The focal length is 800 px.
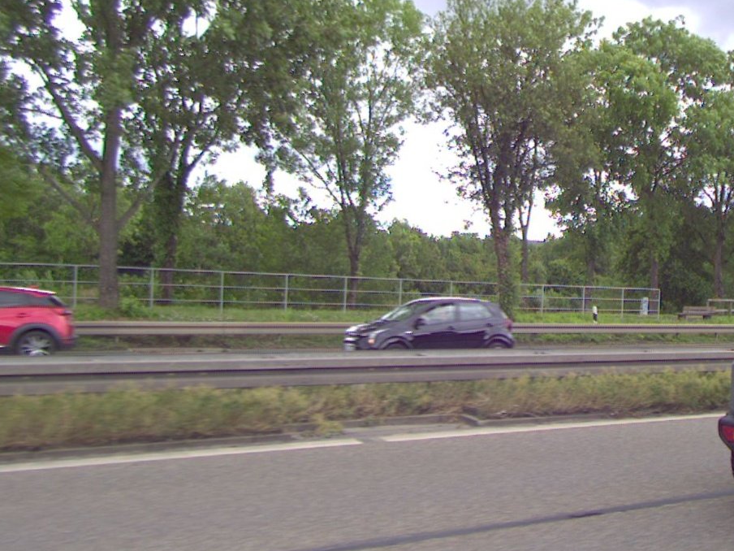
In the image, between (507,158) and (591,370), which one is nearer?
(591,370)

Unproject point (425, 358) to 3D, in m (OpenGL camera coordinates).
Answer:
(0.75, -1.00, -10.00)

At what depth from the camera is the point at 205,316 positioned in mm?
21456

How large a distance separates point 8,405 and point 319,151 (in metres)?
28.3

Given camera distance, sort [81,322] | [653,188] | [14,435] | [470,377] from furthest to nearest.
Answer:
[653,188] > [81,322] > [470,377] > [14,435]

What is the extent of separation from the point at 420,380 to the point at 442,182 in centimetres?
1806

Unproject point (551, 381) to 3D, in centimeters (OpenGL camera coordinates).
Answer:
(242, -133, -1025)

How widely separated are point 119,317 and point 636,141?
27.0 m

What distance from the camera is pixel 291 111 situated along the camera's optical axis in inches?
792

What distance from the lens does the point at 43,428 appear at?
784 centimetres

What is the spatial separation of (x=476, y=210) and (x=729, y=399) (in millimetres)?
23916

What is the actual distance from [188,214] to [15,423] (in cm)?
2440

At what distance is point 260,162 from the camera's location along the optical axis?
984 inches

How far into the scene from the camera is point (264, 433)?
840 centimetres

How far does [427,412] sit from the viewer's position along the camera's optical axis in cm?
961

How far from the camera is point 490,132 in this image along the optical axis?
27845 mm

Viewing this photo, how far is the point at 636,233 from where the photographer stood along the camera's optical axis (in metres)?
38.8

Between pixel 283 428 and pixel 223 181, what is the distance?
22.8m

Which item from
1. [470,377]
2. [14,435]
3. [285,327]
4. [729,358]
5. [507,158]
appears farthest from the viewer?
[507,158]

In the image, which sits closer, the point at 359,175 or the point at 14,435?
the point at 14,435

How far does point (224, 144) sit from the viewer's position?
25.8m

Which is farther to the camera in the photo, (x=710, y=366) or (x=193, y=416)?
(x=193, y=416)

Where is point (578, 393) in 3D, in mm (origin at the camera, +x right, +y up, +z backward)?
(2761, -1484, -10154)
